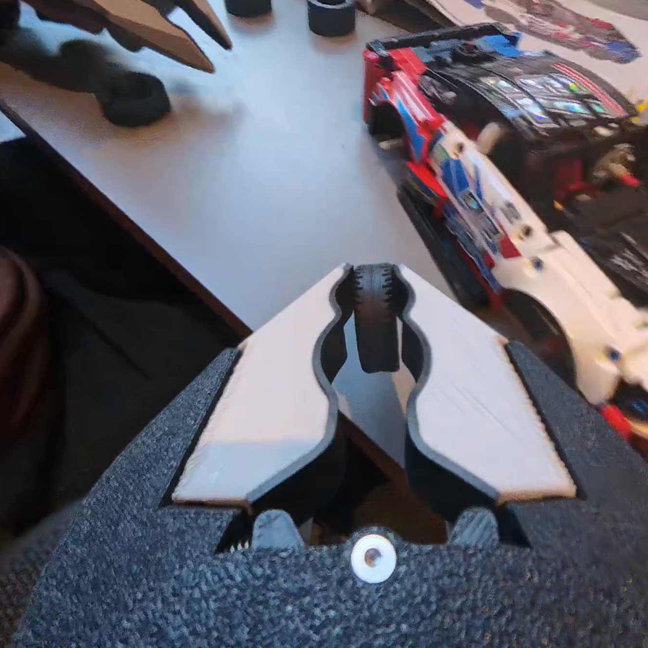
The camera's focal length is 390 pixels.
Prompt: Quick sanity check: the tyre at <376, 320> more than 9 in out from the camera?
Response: no

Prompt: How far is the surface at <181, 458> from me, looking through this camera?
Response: about 7.4 cm

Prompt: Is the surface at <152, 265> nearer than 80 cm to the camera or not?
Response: yes

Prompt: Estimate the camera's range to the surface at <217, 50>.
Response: about 32.9 cm

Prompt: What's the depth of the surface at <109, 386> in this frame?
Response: about 28.1 cm

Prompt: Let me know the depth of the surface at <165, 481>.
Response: about 7.0 cm

